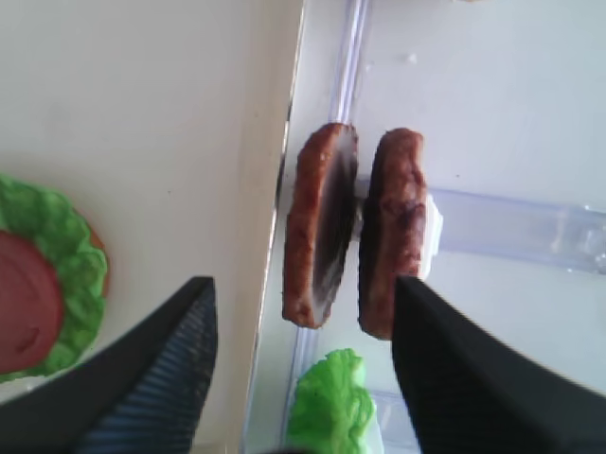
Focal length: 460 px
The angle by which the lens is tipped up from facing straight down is 13 degrees.
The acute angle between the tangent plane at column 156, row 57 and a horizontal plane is 0 degrees.
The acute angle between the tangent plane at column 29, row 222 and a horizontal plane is 5 degrees.
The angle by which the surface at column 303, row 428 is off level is 18 degrees.
